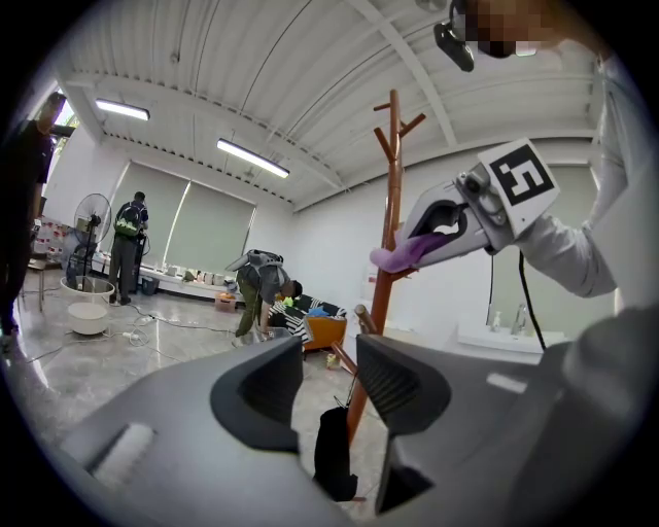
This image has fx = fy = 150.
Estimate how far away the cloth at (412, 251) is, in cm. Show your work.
Actual size ≈ 3.3 cm
Opposite edges: (408, 239), (417, 265)
Size in the image = √((417 − 408)² + (265 − 239)²) = 28 px
Depth = focal length × actual size / size in the image = 150 × 3.3 / 28 = 17.7 cm
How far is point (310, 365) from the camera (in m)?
1.519
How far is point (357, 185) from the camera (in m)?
2.508
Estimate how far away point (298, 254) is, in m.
3.392
